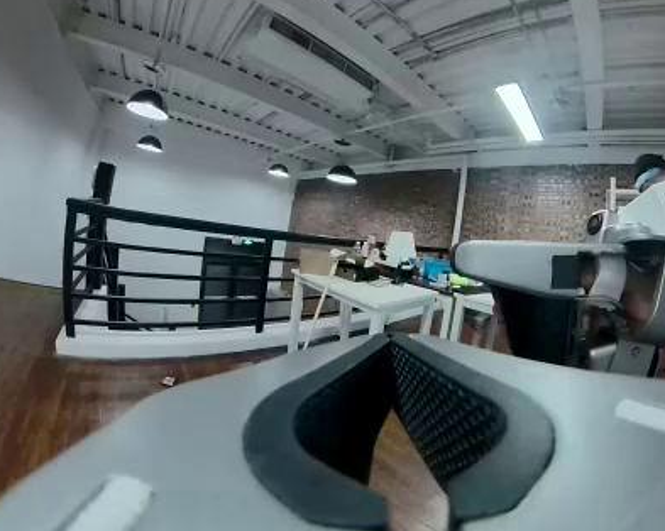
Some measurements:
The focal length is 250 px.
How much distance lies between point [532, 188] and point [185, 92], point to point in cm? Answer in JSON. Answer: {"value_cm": 631}
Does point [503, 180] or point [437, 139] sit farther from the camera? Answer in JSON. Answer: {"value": "point [437, 139]"}
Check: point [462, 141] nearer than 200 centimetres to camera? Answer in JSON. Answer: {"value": false}
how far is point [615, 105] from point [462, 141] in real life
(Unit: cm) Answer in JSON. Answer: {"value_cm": 223}
